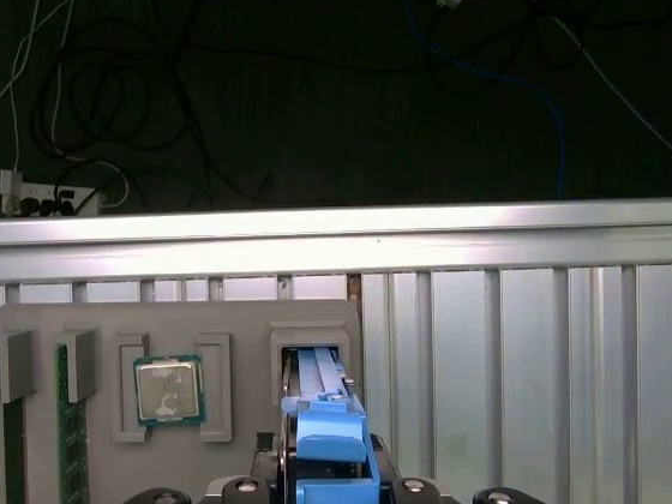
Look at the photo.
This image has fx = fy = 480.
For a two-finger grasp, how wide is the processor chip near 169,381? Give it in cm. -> About 3.5 centimetres.
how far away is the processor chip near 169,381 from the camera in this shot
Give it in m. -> Approximately 0.255 metres.
